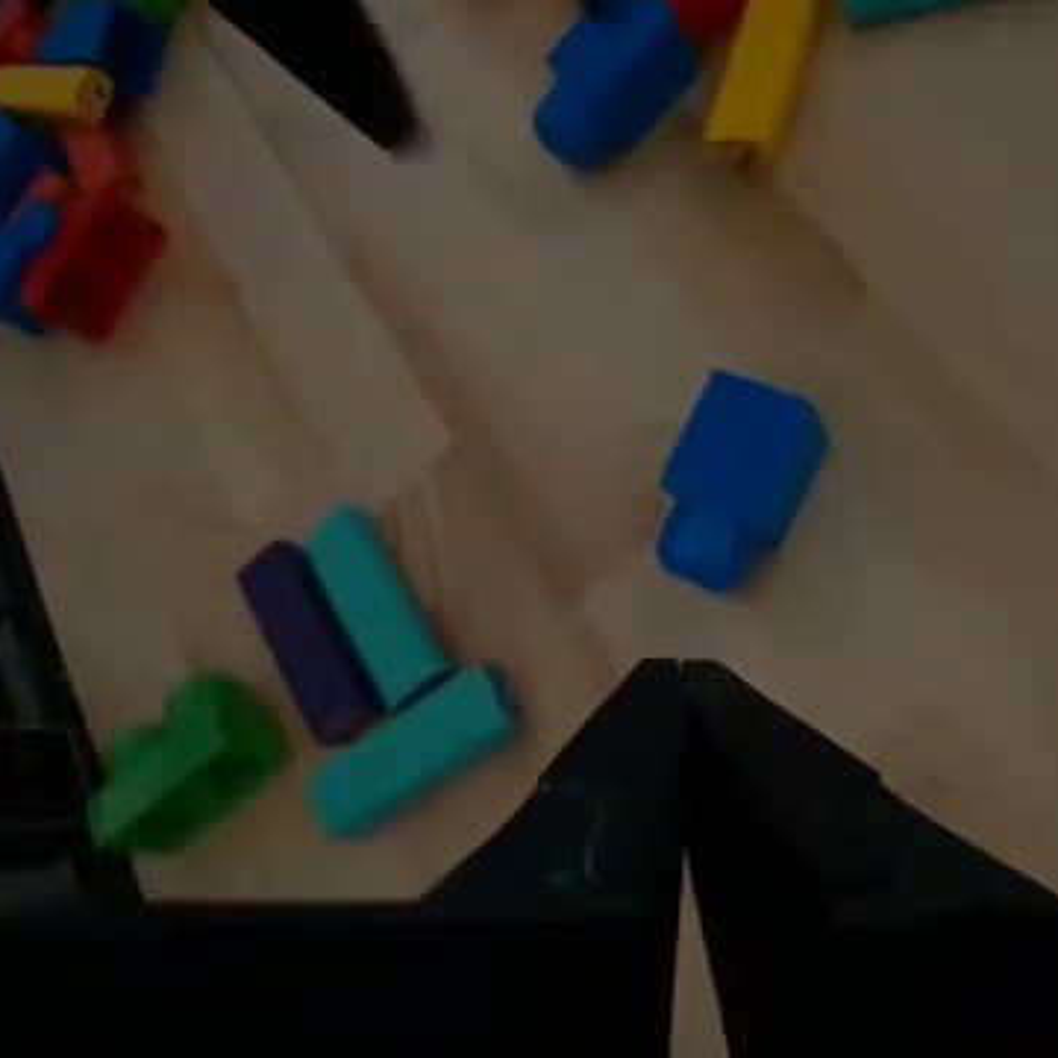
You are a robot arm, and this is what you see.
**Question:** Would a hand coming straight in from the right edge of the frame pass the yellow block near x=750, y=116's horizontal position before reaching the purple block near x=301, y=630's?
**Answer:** yes

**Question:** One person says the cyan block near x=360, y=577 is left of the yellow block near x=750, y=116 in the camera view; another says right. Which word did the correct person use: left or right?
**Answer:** left

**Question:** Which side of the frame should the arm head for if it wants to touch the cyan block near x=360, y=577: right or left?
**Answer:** left

